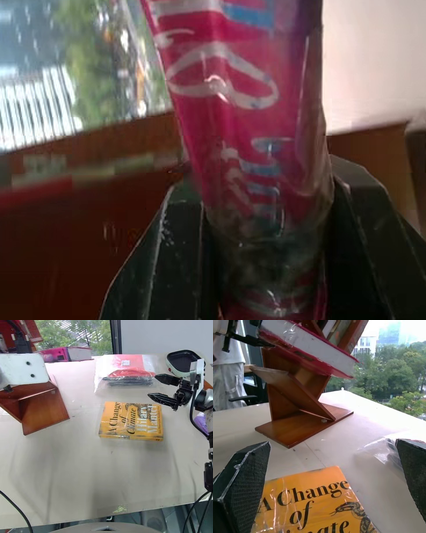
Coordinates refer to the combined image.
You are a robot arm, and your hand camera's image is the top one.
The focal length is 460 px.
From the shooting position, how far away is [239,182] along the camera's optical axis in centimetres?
6.3

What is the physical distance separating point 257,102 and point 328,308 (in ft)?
0.135

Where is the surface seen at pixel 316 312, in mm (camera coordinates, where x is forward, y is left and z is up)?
(78, -18, -26)

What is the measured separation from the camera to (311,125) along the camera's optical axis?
0.199 ft

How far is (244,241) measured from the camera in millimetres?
68

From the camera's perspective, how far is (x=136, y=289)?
62 millimetres

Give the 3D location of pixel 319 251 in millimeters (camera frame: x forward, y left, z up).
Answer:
(72, -17, -15)

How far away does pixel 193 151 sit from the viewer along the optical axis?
6.5cm

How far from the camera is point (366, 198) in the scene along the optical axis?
72 mm

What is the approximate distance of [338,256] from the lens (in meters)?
0.072

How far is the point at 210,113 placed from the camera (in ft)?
0.198
